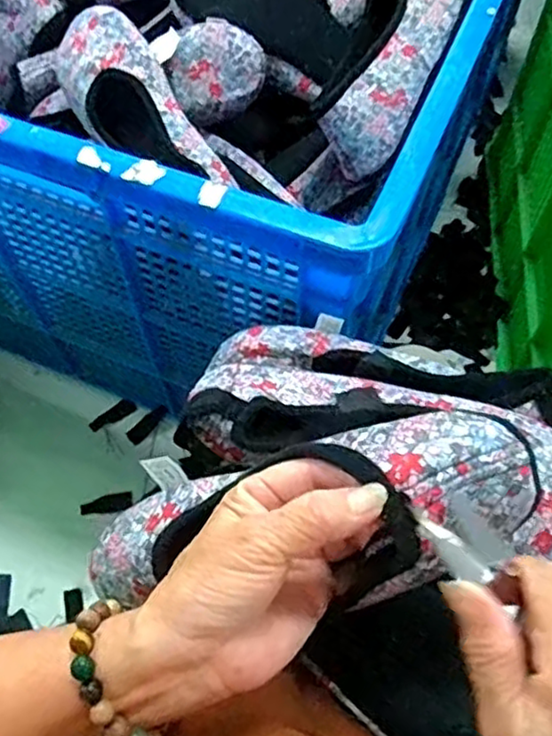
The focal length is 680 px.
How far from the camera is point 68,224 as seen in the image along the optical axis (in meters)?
0.67

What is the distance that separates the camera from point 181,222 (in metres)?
0.60

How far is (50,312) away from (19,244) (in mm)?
145

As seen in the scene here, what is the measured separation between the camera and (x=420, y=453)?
28.0cm

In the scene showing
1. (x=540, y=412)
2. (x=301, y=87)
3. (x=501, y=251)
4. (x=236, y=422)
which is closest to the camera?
(x=236, y=422)

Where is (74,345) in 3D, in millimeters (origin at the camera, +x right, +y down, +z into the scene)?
(-284, -32, 950)

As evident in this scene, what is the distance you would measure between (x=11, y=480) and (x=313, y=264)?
653 millimetres

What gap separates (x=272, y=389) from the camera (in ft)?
1.38

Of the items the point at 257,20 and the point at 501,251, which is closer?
the point at 257,20

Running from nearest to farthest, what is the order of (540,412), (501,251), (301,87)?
(540,412) → (301,87) → (501,251)

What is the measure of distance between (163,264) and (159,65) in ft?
0.60

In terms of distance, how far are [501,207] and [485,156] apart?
6.03 inches

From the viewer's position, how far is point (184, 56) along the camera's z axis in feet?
2.17

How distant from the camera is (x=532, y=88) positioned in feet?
3.56

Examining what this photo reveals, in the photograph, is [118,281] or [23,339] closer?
[118,281]

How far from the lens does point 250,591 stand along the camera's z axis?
0.26 meters

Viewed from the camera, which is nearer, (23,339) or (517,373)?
(517,373)

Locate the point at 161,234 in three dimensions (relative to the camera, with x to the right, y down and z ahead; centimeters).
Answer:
(-10.5, -12.2, 62.3)

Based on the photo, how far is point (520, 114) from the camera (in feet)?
3.71

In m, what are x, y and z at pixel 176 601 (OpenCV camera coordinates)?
(-0.040, 0.093, 0.266)

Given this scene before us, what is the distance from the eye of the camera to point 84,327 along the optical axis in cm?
87.8

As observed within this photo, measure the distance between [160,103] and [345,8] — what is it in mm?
260

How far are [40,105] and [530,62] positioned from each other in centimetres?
75.9
